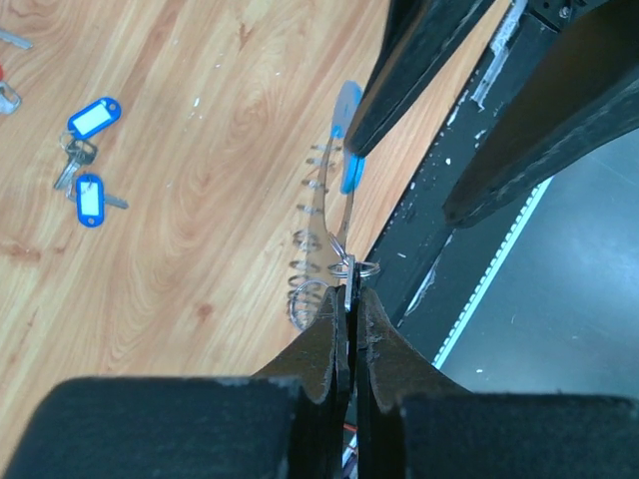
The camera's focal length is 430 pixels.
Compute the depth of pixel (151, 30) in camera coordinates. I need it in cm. Its depth is about 39.4 cm.
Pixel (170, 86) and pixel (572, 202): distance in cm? It's about 42.1 cm.
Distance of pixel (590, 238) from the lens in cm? 45.1 cm from the camera.
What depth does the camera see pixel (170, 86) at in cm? Roughly 40.2 cm.
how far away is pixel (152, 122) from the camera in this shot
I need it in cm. About 40.6 cm.
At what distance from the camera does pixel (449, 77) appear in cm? Maybe 41.9 cm.
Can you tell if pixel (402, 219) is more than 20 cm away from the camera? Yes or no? yes
